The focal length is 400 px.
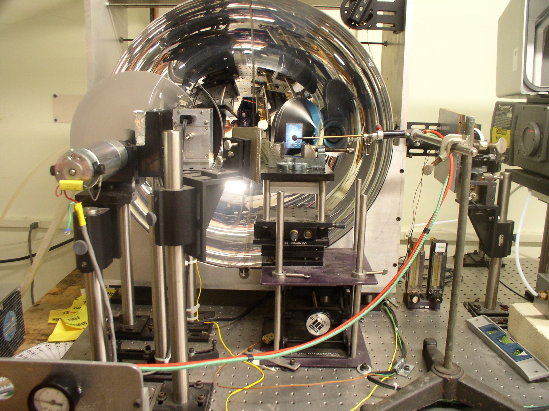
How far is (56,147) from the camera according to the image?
70.7 inches

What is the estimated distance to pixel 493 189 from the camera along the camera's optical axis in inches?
50.7

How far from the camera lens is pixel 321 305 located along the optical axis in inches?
46.9

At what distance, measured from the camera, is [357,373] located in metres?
1.08

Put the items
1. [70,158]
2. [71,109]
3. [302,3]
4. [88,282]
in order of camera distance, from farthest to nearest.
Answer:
[71,109] > [302,3] > [88,282] > [70,158]

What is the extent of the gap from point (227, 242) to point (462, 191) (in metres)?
0.76

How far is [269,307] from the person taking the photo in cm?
142

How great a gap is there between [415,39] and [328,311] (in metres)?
1.28

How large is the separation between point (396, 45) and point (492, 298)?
2.94 feet

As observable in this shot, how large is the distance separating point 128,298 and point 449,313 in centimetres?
89

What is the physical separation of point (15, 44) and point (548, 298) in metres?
2.20

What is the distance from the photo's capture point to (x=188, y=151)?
0.92 metres

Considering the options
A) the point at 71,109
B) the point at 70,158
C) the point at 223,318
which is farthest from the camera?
the point at 71,109

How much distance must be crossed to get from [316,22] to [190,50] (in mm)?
418

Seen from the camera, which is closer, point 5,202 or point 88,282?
point 88,282

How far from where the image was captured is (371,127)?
132 centimetres

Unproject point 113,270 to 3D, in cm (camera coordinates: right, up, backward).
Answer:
(-55, -22, -139)

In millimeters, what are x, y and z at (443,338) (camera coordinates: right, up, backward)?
(516, -406, -1231)

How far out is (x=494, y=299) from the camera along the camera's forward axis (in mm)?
1357

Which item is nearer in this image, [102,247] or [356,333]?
[102,247]

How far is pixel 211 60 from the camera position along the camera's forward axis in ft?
4.48

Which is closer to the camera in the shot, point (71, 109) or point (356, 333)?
point (356, 333)

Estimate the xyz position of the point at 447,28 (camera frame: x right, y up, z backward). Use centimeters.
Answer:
(75, 77, -176)
